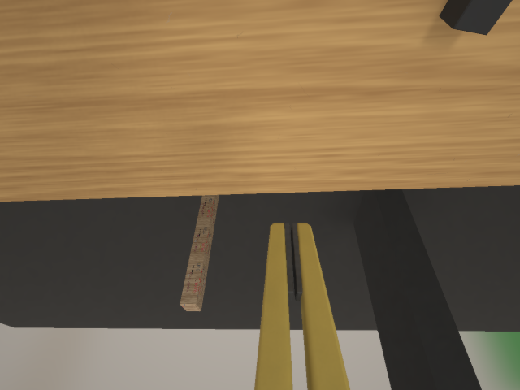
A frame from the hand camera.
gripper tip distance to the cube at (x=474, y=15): 134 millimeters.
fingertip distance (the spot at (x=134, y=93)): 149 millimeters.
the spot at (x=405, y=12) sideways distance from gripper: Right 64 millimeters.
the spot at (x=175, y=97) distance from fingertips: 132 millimeters.
